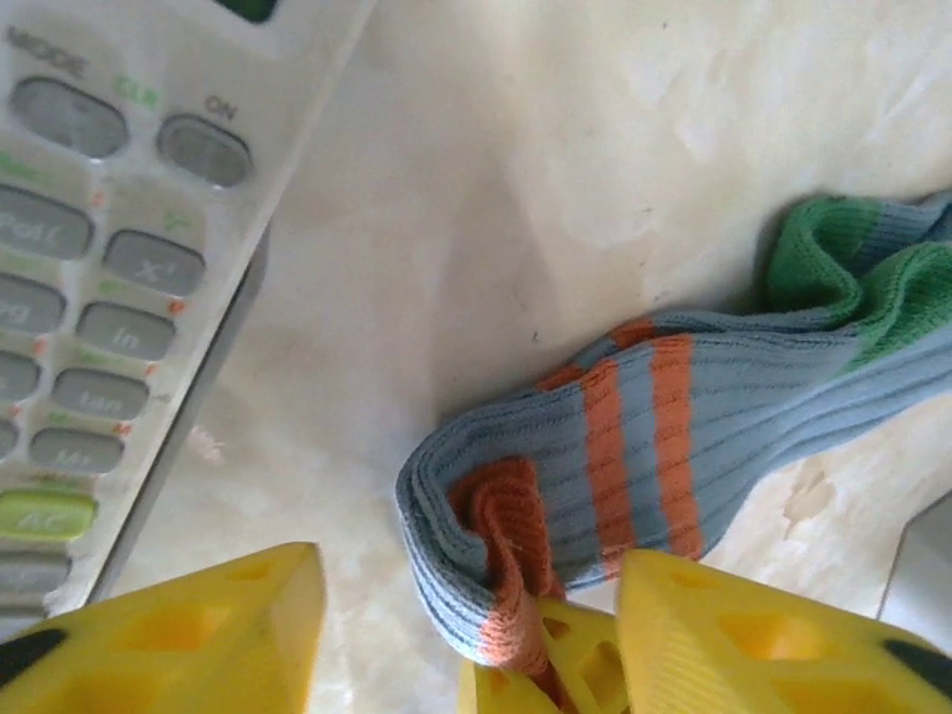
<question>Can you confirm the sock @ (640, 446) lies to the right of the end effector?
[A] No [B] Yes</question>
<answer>[B] Yes</answer>
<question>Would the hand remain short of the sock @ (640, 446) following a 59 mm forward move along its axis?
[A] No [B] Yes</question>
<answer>[A] No</answer>
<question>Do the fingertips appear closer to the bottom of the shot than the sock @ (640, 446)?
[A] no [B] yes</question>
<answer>[B] yes</answer>
